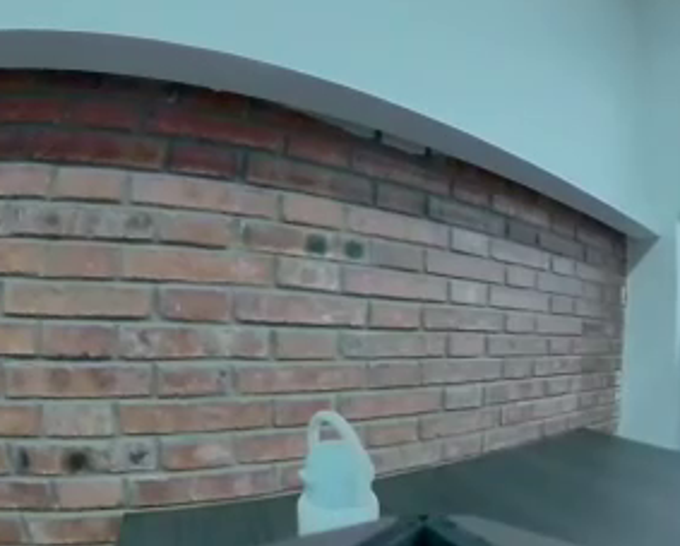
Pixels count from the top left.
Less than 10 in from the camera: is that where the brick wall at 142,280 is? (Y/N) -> N.
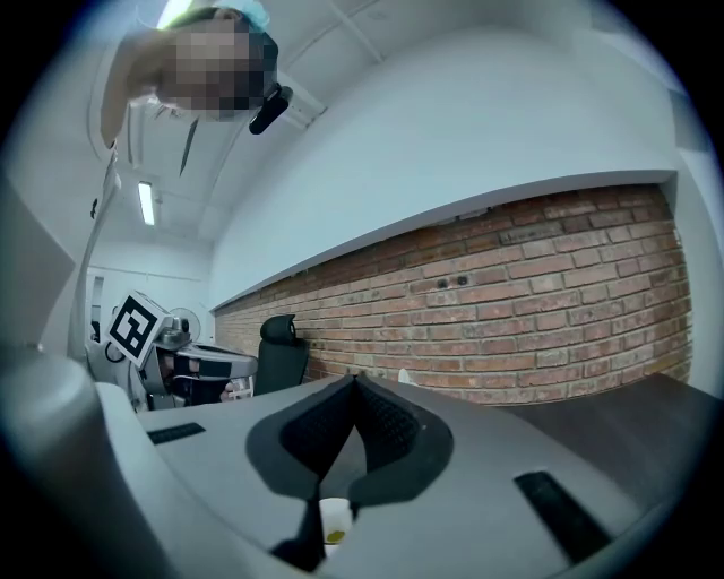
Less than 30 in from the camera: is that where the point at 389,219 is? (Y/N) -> Y.
